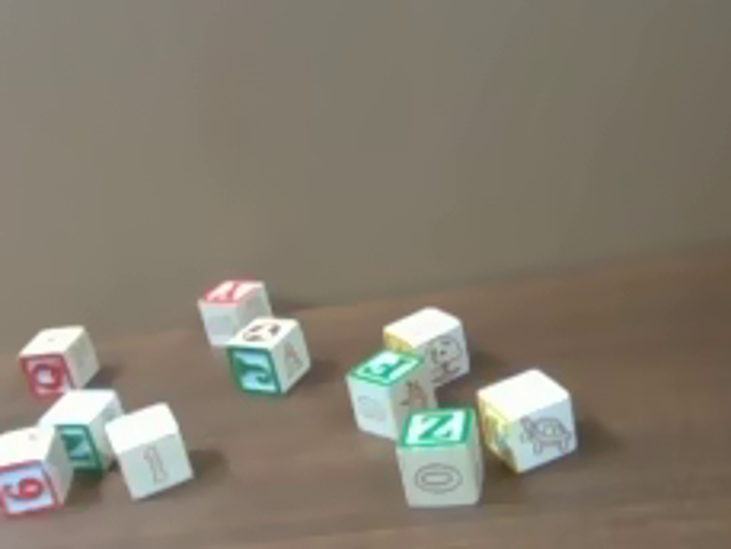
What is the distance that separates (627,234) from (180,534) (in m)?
0.320

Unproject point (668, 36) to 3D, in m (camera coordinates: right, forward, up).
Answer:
(0.166, 0.566, 0.130)

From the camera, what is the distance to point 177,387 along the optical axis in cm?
58.0

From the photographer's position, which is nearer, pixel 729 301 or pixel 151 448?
pixel 151 448

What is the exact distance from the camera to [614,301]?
0.567m

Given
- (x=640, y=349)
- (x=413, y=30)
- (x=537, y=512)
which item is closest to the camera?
(x=537, y=512)

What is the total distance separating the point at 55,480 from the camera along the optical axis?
1.607ft

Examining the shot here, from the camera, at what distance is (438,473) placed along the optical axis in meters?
0.426

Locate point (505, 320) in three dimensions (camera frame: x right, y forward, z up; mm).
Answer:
(78, 573, -26)

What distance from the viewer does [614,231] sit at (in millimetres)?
615

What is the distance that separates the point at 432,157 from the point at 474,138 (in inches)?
1.04

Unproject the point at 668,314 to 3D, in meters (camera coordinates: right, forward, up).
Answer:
(0.161, 0.543, -0.021)

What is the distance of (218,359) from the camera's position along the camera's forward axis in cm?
60.4

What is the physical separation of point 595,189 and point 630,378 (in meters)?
0.150

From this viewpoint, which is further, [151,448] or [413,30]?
[413,30]

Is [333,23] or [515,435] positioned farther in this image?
[333,23]

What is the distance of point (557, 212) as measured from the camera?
0.613 meters

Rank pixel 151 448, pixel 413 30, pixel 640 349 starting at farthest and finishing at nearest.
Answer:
pixel 413 30 → pixel 640 349 → pixel 151 448

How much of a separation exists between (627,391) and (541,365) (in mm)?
52

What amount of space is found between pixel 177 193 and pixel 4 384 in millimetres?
157

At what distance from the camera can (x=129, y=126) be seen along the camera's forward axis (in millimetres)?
610

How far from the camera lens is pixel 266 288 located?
0.648 m

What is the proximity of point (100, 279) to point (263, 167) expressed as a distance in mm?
131
